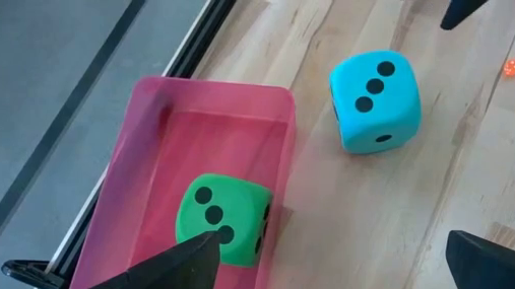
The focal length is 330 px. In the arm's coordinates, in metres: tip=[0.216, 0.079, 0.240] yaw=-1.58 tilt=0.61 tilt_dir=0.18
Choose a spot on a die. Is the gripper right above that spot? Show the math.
Die: pixel (374, 85)
Where the gripper would land: (348, 261)
Gap right in the picture ≈ 0.033 m
Gap up in the picture ≈ 0.162 m
Picture right, in the arm's axes = (cos(yaw), sin(yaw)) = (cos(-1.58), sin(-1.58)) = (-0.009, -1.000)
Picture up, in the arm's axes = (-sin(yaw), cos(yaw)) = (1.000, -0.009)
Move = gap right × picture right + gap up × picture up = 0.033 × (-0.009, -1.000) + 0.162 × (1.000, -0.009) = (0.162, -0.034) m
Goal = tip + move = (0.216, 0.079) + (0.162, -0.034) = (0.378, 0.045) m
Length of the move = √(0.162² + (-0.034)²) = 0.166 m
Lined up (within 0.02 m)? 0.166 ≥ 0.02, so no
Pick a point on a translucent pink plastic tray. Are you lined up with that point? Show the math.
Translucent pink plastic tray: pixel (204, 127)
Where the gripper would land: (348, 261)
Gap right in the picture ≈ -0.175 m
Gap up in the picture ≈ 0.167 m
Picture right, in the arm's axes = (cos(yaw), sin(yaw)) = (cos(-1.58), sin(-1.58)) = (-0.009, -1.000)
Picture up, in the arm's axes = (-sin(yaw), cos(yaw)) = (1.000, -0.009)
Move = gap right × picture right + gap up × picture up = -0.175 × (-0.009, -1.000) + 0.167 × (1.000, -0.009) = (0.169, 0.173) m
Goal = tip + move = (0.216, 0.079) + (0.169, 0.173) = (0.385, 0.252) m
Length of the move = √(0.169² + 0.173²) = 0.242 m
Lined up (within 0.02 m)? 0.242 ≥ 0.02, so no
